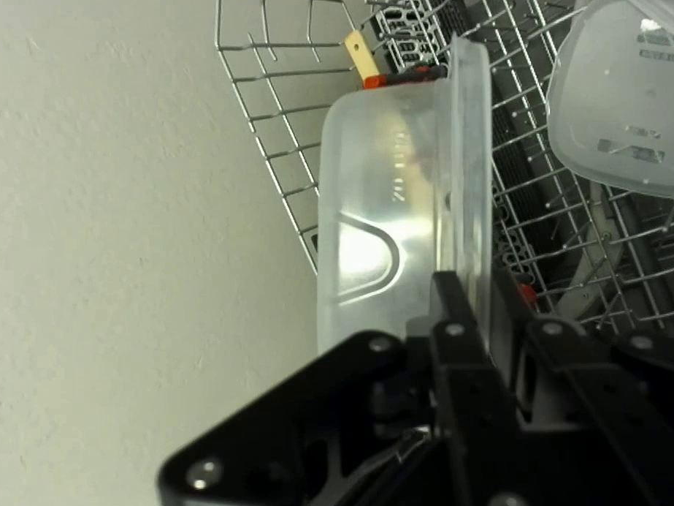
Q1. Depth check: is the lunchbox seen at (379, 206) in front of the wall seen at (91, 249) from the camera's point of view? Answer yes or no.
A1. yes

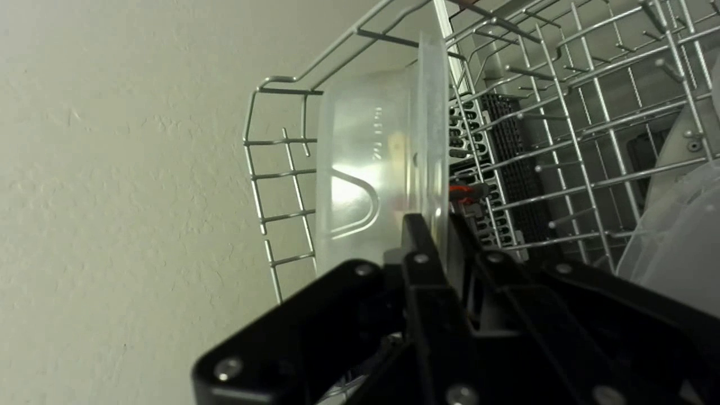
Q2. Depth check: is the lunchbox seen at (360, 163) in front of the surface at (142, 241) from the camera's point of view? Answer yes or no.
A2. yes

